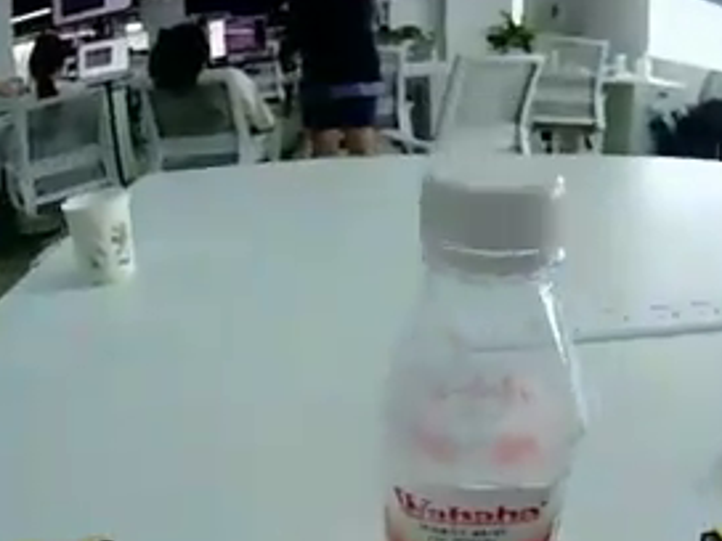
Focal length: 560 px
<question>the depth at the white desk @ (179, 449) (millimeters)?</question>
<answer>It's about 298 mm away.</answer>
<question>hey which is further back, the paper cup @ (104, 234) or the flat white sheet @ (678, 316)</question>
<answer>The paper cup, by depth.</answer>
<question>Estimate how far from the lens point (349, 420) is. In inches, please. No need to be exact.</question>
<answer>I'd say 13 in.</answer>
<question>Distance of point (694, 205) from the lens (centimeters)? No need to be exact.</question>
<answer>67 cm.</answer>
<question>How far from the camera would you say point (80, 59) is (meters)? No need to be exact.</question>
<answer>It's 2.90 m away.</answer>
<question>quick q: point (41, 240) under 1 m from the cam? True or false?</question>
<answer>false</answer>
